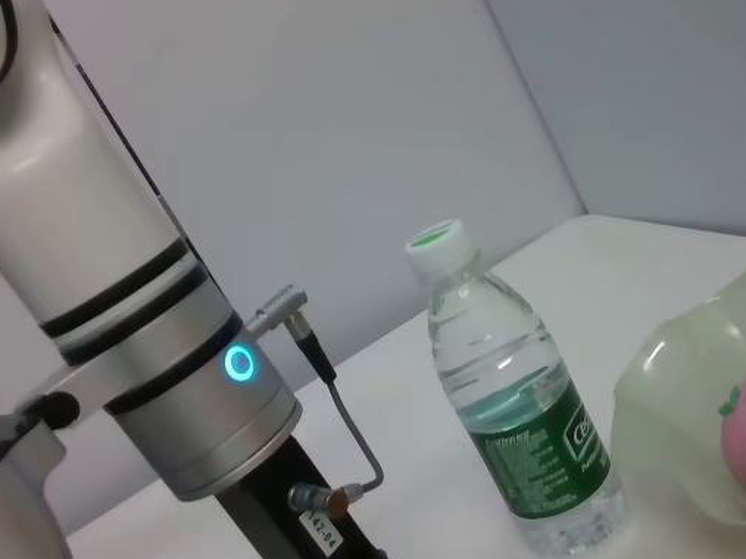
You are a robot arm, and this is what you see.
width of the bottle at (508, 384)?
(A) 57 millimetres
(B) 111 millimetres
(A) 57 millimetres
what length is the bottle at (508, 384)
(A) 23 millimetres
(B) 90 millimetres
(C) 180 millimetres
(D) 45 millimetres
(C) 180 millimetres
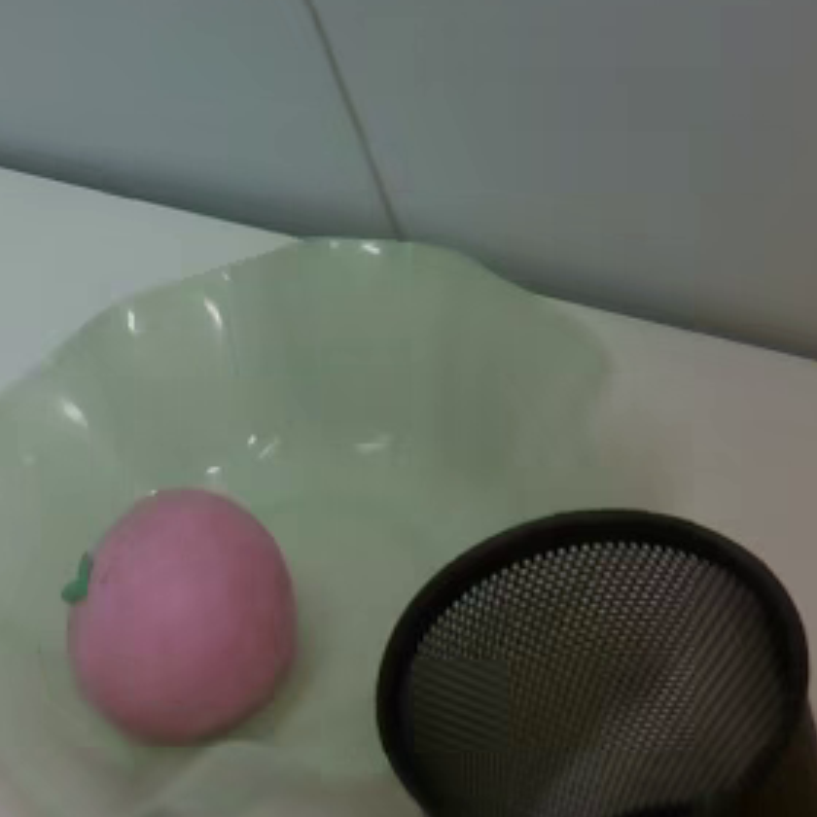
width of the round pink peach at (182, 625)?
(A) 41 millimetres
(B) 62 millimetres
(B) 62 millimetres
